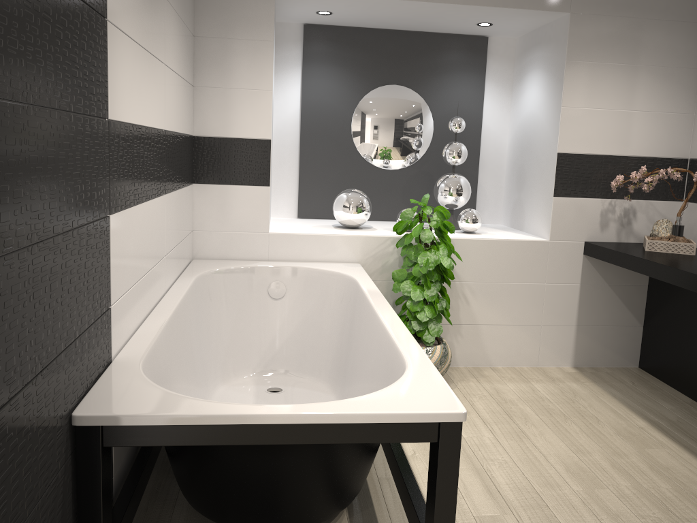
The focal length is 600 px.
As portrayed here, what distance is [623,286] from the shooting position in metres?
3.97

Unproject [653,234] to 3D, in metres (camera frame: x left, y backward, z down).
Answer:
(-1.87, -3.70, -0.04)

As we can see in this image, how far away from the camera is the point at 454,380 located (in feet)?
12.1

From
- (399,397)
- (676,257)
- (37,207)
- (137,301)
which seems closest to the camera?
(37,207)

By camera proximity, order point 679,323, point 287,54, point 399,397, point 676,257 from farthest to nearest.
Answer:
1. point 287,54
2. point 679,323
3. point 676,257
4. point 399,397

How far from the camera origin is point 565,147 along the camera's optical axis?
3788mm

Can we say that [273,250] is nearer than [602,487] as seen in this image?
No

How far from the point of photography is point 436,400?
1657 millimetres

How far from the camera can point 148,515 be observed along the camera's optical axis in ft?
7.24

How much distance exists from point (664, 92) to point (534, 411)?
7.13ft

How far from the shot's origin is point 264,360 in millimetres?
3536

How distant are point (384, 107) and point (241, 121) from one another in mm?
1268

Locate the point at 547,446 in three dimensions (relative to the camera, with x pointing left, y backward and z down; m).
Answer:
(-0.95, -2.88, 0.98)

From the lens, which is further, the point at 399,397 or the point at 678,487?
the point at 678,487

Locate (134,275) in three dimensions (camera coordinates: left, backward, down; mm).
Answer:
(757, -2134, 120)

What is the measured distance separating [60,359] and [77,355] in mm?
129

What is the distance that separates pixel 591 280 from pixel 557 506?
191cm

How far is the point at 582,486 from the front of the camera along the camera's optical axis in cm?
253

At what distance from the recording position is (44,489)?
1.33 metres

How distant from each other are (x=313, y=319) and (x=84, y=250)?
205 centimetres

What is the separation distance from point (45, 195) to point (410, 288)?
7.95 feet

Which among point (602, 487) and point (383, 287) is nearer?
point (602, 487)

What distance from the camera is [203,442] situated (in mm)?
1540
